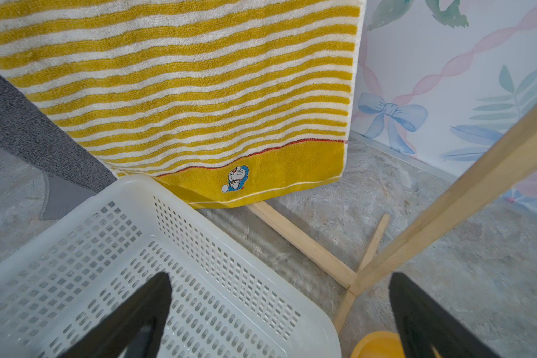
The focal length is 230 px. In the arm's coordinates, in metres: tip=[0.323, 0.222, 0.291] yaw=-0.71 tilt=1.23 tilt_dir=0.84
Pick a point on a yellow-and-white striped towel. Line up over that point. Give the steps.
Yellow-and-white striped towel: pixel (182, 55)
Spot straight below the gripper: (271, 357)
Gap right in the image ≈ -0.100 m
Gap up in the image ≈ 0.188 m
Image right, in the arm's axes = (cos(yaw), sin(yaw)) = (cos(-0.71), sin(-0.71)) = (0.758, -0.652)
Image up, in the arm's axes = (-sin(yaw), cos(yaw)) = (0.652, 0.758)
Move = gap right * image right + gap up * image up = -0.100 * (0.758, -0.652) + 0.188 * (0.652, 0.758) = (0.047, 0.208) m
Goal = tip + move = (0.323, 0.222) + (0.047, 0.208) = (0.370, 0.430) m
Length of the move = sqrt(0.047^2 + 0.208^2) = 0.213 m
Already lined up (within 0.02 m)? 0.213 >= 0.02, so no
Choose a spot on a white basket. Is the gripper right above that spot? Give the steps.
White basket: pixel (129, 181)
Spot straight below the gripper: (271, 357)
Gap right in the image ≈ -0.212 m
Gap up in the image ≈ 0.170 m
Image right, in the arm's axes = (cos(yaw), sin(yaw)) = (cos(-0.71), sin(-0.71)) = (0.758, -0.652)
Image up, in the arm's axes = (-sin(yaw), cos(yaw)) = (0.652, 0.758)
Move = gap right * image right + gap up * image up = -0.212 * (0.758, -0.652) + 0.170 * (0.652, 0.758) = (-0.050, 0.267) m
Goal = tip + move = (0.323, 0.222) + (-0.050, 0.267) = (0.273, 0.489) m
Length of the move = sqrt((-0.050)^2 + 0.267^2) = 0.272 m
Lined up (within 0.02 m)? 0.272 >= 0.02, so no
